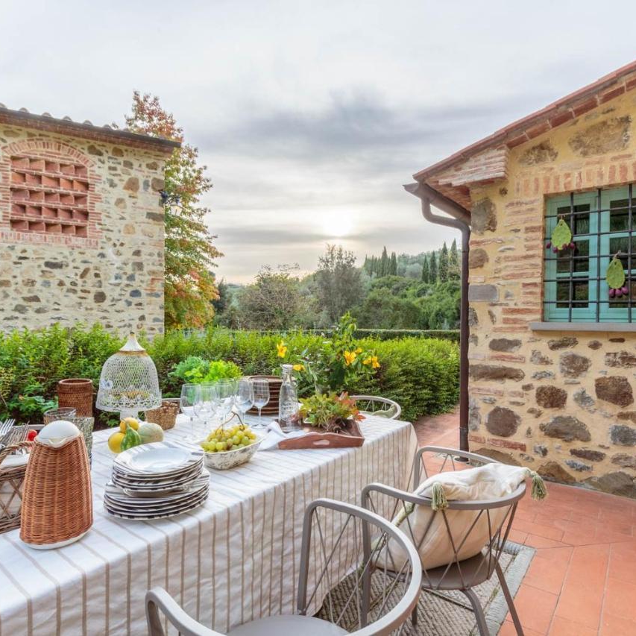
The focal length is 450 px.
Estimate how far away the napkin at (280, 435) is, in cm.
196.8
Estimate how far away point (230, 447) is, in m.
1.675
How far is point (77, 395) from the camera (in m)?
1.969
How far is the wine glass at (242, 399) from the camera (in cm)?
206.4
